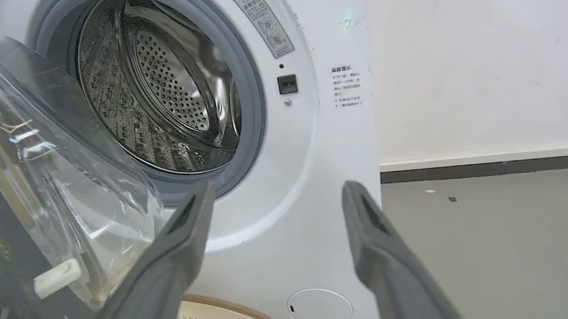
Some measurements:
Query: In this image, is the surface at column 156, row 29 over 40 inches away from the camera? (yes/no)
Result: No
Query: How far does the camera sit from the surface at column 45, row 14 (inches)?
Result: 15.4 inches
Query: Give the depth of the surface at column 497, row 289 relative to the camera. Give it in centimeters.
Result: 62.7 centimeters
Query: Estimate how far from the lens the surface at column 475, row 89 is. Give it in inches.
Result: 32.9 inches
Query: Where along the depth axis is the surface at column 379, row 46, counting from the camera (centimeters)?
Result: 81.5 centimeters
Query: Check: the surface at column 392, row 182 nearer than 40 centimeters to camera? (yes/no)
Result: No
